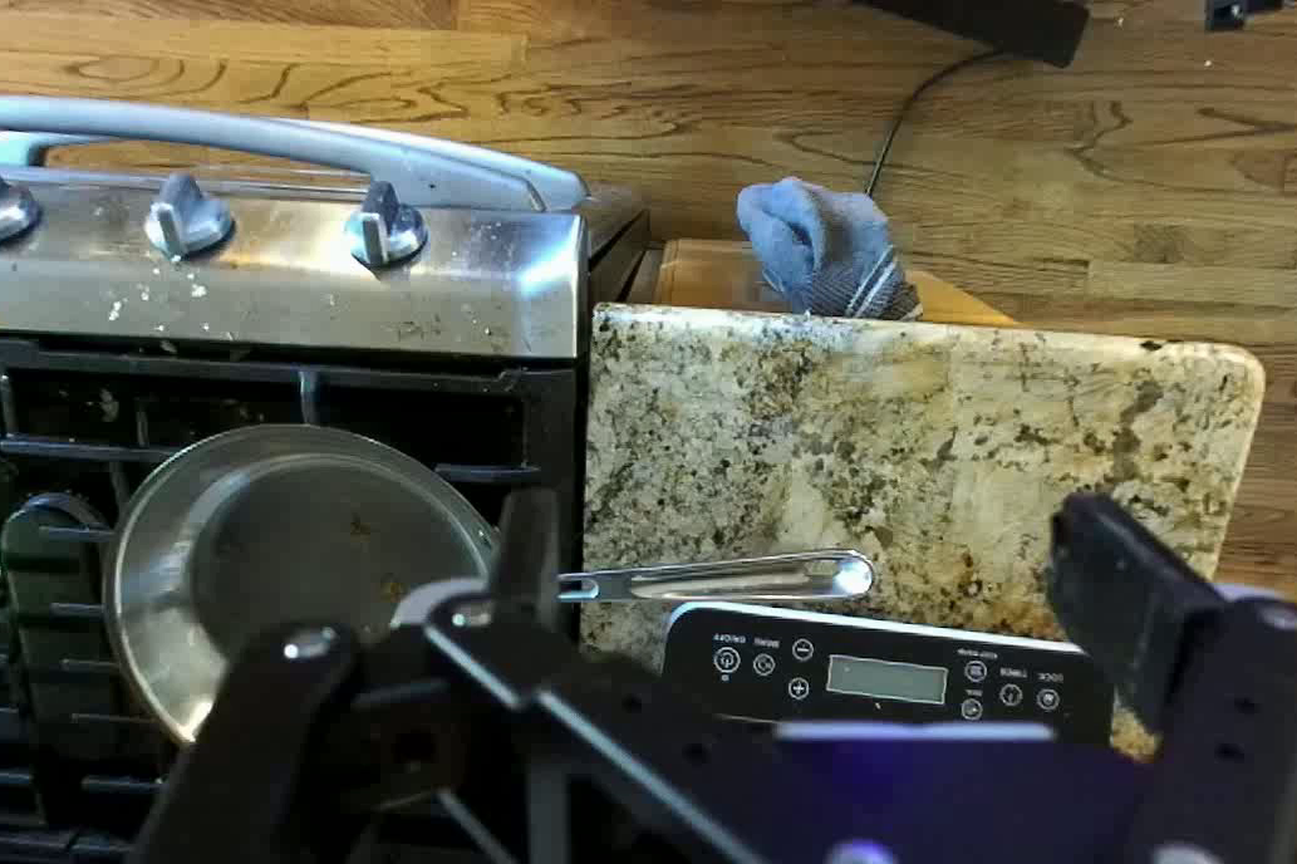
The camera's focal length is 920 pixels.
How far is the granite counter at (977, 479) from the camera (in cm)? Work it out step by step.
Real span ~ 42.4 cm
Opposite edges: (587, 450), (1233, 498)
Span in the image = sqrt((1233 - 587)**2 + (498 - 450)**2) = 648 px
Distance = focal length * real span / span in the image = 920 * 42.4 / 648 = 60.2 cm
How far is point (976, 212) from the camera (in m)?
1.42
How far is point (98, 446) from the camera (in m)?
0.61
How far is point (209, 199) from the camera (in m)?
0.56
